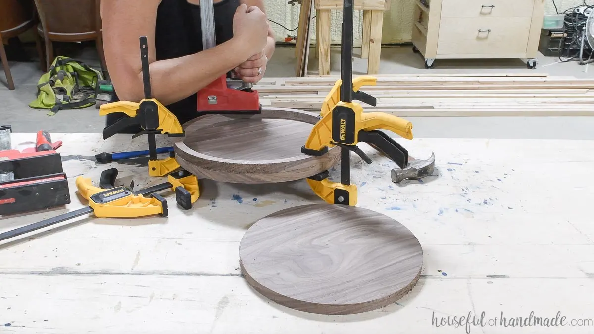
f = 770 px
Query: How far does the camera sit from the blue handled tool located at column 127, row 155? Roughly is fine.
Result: about 168 cm
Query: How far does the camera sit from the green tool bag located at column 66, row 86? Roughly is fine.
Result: about 376 cm
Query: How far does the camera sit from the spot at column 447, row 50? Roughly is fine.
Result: about 405 cm
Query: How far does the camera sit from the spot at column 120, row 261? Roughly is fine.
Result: about 133 cm
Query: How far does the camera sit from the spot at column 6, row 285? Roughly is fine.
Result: about 127 cm
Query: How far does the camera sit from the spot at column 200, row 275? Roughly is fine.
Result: about 129 cm
